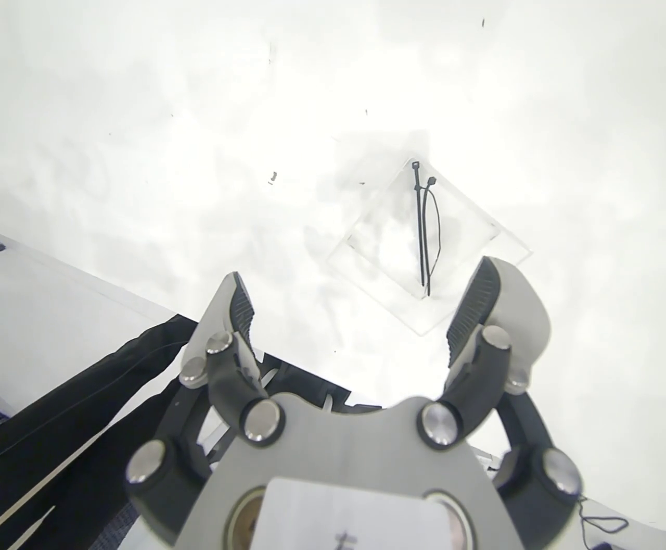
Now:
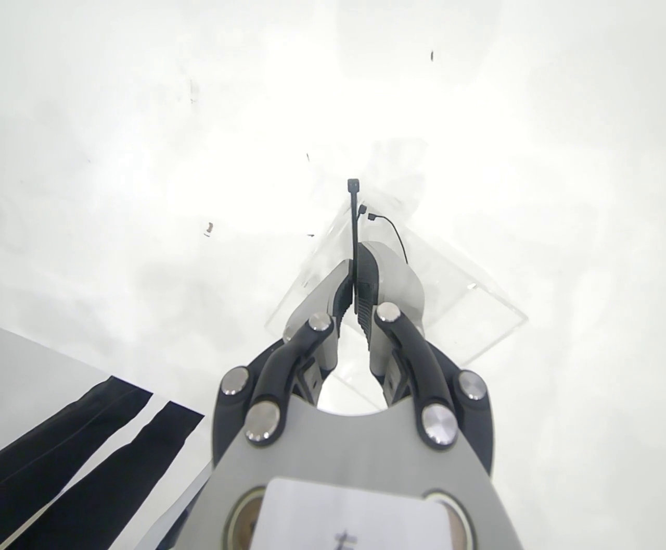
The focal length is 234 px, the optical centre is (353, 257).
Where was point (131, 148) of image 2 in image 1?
[210, 104]
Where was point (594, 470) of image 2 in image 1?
[586, 394]
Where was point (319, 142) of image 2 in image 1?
[376, 100]
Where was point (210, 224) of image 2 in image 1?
[274, 173]
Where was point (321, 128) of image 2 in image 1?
[380, 88]
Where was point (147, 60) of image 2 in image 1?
[232, 23]
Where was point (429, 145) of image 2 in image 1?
[472, 104]
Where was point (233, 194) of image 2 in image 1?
[297, 146]
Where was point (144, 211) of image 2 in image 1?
[217, 162]
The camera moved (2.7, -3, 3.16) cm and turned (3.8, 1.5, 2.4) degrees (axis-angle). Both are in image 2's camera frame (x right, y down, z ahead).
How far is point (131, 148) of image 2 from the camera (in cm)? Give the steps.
Match in image 1: (210, 104)
Lens distortion: small
With the camera's turn undone = (210, 104) rotated by (-3.8, -1.5, -2.4) degrees = (201, 129)
Shift in x = 201 - 131 = 70 px
Pixels from centre = 201 - 353 = -152 px
Depth = (focal length × move right - pixels from centre × move ahead) / shift = (234 × 2.7 - (-152) × 3.16) / 70 = (631.8 - (-480.32)) / 70 = 1112.12 / 70 = 15.9 cm
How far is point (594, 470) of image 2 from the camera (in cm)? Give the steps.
Match in image 1: (586, 394)
Lens distortion: small
With the camera's turn undone = (586, 394) rotated by (-3.8, -1.5, -2.4) degrees = (589, 402)
Shift in y = 402 - 470 = -68 px
Pixels from centre = 402 - 257 = 145 px
Depth = (focal length × move down - pixels from centre × move ahead) / shift = (234 × (-3) - 145 × 3.16) / (-68) = (-702 - 458.2) / (-68) = -1160.2 / (-68) = 17.1 cm
